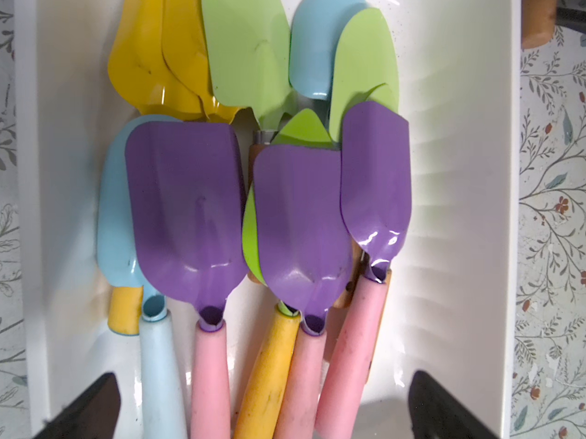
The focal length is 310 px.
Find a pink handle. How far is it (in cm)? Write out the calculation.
Pixel: (211, 398)
Edges: (191, 403), (230, 403)
Size in the image = 230 - 191 = 39 px
Real size ~ 2.2 cm
Distance from the camera = focal length * real size / size in the image = 310 * 2.2 / 39 = 17.5 cm
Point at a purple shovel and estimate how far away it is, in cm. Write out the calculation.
Pixel: (375, 181)
Edges: (353, 427), (382, 106)
Size in the image = sqrt((382 - 353)**2 + (427 - 106)**2) = 322 px
Real size ~ 18.9 cm
Distance from the camera = focal length * real size / size in the image = 310 * 18.9 / 322 = 18.2 cm
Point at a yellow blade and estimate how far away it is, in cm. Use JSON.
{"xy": [146, 85], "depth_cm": 16.5}
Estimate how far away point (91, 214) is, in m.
0.169
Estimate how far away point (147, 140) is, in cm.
15.5
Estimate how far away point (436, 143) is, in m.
0.221
